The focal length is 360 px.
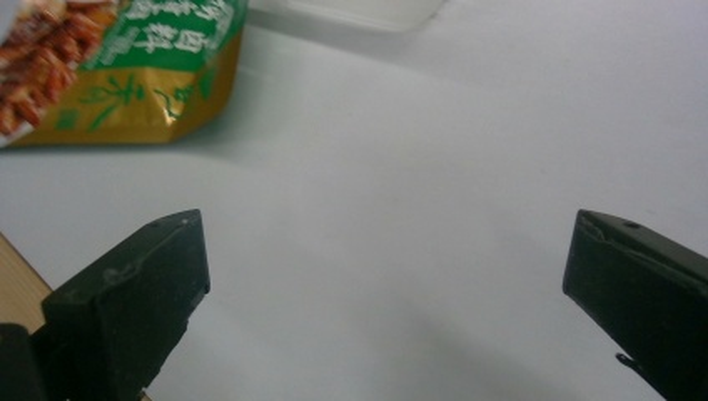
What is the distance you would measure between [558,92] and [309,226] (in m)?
0.160

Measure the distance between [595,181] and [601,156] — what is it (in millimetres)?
17

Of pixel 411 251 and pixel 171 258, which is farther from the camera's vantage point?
pixel 411 251

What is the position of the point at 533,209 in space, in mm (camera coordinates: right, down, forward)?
(83, 4, 166)

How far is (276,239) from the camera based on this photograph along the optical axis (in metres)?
0.169

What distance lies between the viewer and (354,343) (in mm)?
142

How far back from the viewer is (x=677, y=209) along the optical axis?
0.160 meters

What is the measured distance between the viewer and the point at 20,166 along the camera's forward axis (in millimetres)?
212

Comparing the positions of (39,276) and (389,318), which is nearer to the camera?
(389,318)

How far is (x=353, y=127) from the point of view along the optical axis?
0.204 m

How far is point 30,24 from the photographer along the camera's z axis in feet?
0.927

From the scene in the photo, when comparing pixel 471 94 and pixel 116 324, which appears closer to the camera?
pixel 116 324

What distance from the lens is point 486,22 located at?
0.815ft

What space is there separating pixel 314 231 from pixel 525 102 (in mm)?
138

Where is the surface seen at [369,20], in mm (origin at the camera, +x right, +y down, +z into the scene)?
(12, -130, 259)

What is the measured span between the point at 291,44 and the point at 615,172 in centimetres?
21.2

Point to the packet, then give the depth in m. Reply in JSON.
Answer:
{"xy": [126, 71], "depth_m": 0.230}

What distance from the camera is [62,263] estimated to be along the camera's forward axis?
0.570 ft
